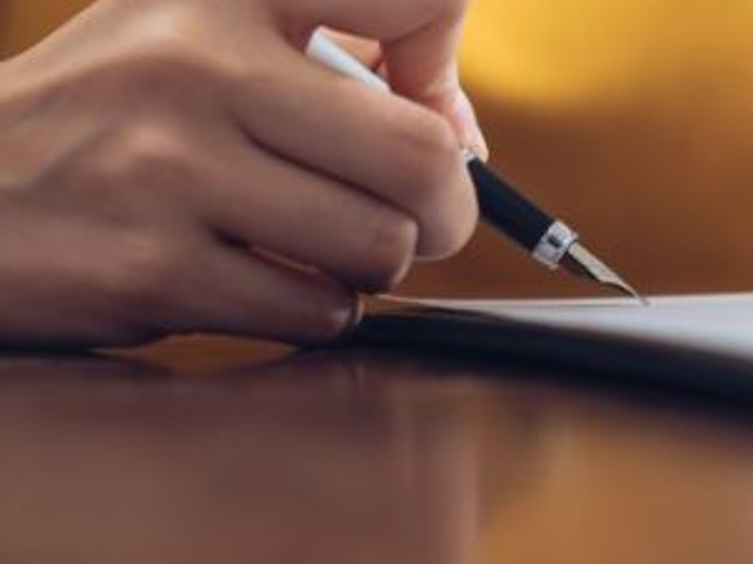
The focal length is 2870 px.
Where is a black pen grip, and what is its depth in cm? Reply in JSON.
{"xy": [507, 208], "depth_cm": 51.8}
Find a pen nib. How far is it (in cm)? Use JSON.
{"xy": [597, 270], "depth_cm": 51.8}
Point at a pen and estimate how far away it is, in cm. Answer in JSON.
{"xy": [335, 56], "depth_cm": 52.0}
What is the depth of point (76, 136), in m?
0.522
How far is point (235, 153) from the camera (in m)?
0.512
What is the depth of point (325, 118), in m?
0.503
